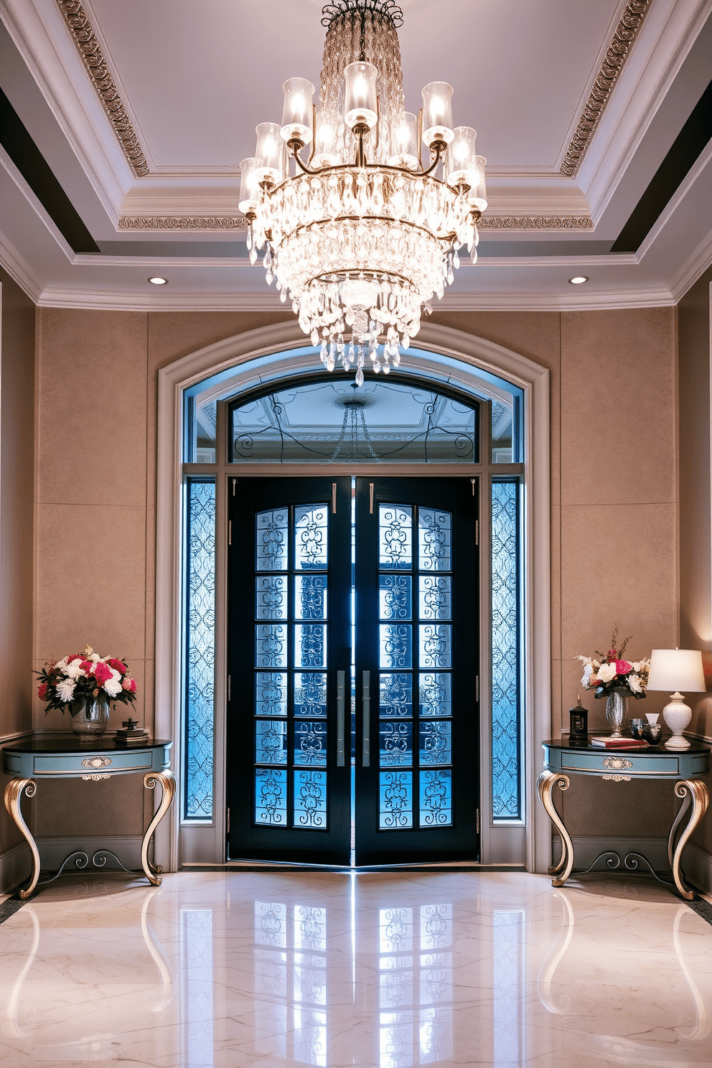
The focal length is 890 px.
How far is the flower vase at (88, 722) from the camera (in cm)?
518.4
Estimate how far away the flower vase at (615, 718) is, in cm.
525.8
